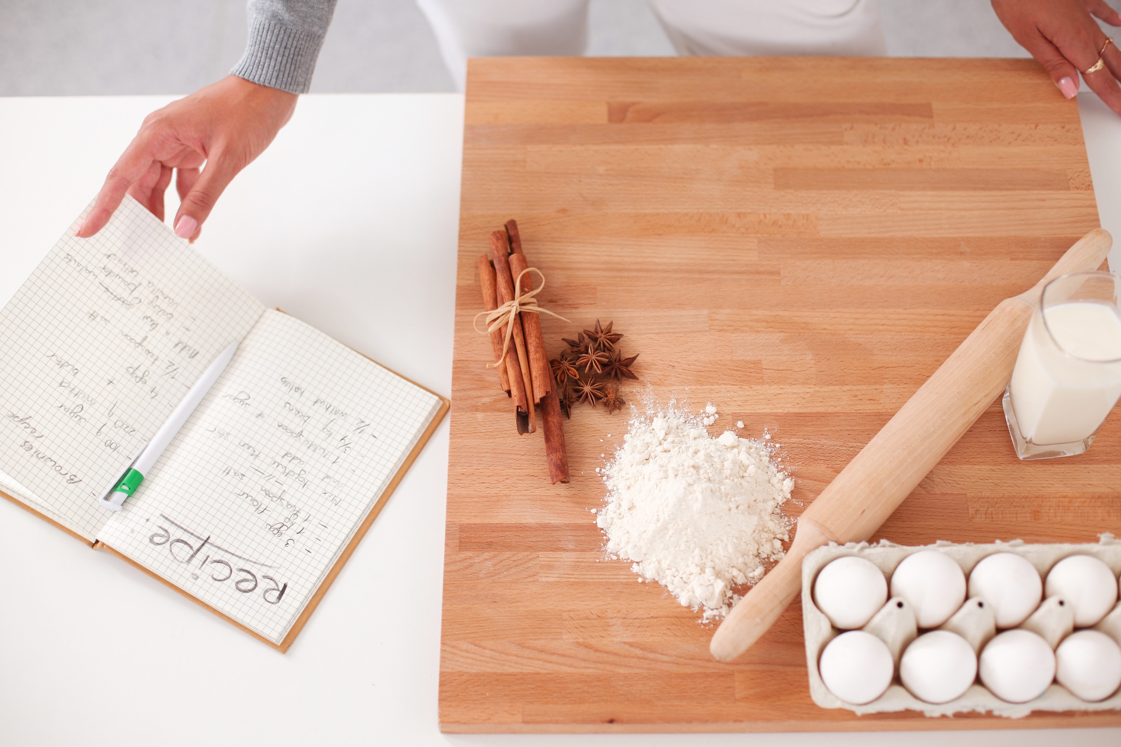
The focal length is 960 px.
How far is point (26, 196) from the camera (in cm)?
76.1
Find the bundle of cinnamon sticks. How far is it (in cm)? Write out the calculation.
Pixel: (521, 346)
Edge pixels: (495, 232), (555, 480)
Size in the image = sqrt((555 - 495)^2 + (480 - 232)^2) = 255 px
True size: about 17.1 cm
Depth = focal length * true size / size in the image = 960 * 17.1 / 255 = 64.4 cm
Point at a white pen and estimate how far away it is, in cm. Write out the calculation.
Pixel: (166, 434)
Edge pixels: (108, 506), (235, 343)
Size in the image = sqrt((235 - 108)^2 + (506 - 343)^2) = 207 px
True size: about 13.9 cm
Depth = focal length * true size / size in the image = 960 * 13.9 / 207 = 64.5 cm
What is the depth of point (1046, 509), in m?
0.608
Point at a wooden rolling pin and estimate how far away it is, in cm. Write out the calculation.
Pixel: (900, 450)
Edge pixels: (715, 655), (1102, 232)
Size in the image = sqrt((1102 - 715)^2 + (655 - 232)^2) = 573 px
True size: about 35.1 cm
Depth = focal length * true size / size in the image = 960 * 35.1 / 573 = 58.8 cm
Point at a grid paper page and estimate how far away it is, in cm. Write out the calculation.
Pixel: (272, 475)
Edge pixels: (179, 586), (370, 361)
Size in the image = sqrt((370 - 179)^2 + (586 - 361)^2) = 295 px
True size: about 20.1 cm
Depth = focal length * true size / size in the image = 960 * 20.1 / 295 = 65.4 cm
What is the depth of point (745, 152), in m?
0.709
